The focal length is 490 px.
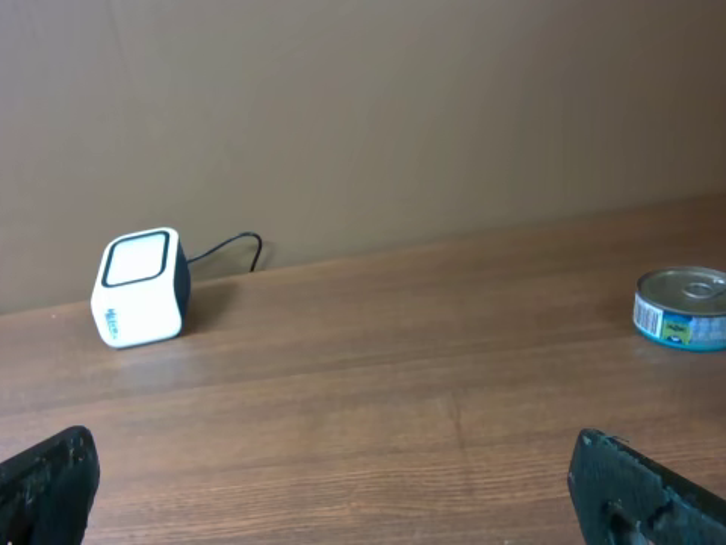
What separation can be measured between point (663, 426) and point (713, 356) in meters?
0.090

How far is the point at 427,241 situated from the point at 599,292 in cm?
23.0

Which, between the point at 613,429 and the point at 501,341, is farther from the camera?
the point at 501,341

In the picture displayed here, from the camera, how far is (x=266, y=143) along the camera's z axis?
58.0cm

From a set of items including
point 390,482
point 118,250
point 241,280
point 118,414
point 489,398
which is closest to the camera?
point 390,482

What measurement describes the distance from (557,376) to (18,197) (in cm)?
64.3

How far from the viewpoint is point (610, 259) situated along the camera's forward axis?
1.712 ft

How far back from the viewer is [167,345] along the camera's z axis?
50.2cm

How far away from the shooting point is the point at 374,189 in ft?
2.005

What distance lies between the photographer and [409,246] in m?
0.645

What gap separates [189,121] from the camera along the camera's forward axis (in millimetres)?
564

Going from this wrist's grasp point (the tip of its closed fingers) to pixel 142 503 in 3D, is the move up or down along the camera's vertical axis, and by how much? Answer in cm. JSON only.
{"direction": "down", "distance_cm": 12.1}

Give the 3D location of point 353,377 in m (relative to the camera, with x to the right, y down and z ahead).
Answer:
(-0.009, 0.088, 0.411)

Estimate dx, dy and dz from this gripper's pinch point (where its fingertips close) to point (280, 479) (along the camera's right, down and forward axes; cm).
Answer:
(-5.0, 10.4, 23.1)

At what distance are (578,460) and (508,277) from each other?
0.442 m

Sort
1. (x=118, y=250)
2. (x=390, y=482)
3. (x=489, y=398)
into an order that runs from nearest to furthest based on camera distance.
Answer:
(x=390, y=482)
(x=489, y=398)
(x=118, y=250)

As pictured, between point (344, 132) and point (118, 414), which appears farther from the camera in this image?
point (344, 132)

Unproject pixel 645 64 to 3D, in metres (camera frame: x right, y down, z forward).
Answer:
(0.315, -0.233, 0.564)

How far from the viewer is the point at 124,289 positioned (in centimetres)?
49.5

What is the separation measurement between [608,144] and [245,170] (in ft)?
1.436

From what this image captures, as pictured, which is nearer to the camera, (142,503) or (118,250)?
(142,503)

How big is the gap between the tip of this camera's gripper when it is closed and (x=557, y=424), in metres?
0.284

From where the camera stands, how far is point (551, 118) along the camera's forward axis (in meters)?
0.584

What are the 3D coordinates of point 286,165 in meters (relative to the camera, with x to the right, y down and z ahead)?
(-0.093, -0.130, 0.593)

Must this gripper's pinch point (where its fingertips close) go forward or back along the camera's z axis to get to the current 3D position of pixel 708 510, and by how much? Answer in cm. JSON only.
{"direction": "back", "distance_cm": 2.9}

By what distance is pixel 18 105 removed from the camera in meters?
0.545

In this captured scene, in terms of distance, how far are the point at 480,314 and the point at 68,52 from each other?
0.526 meters
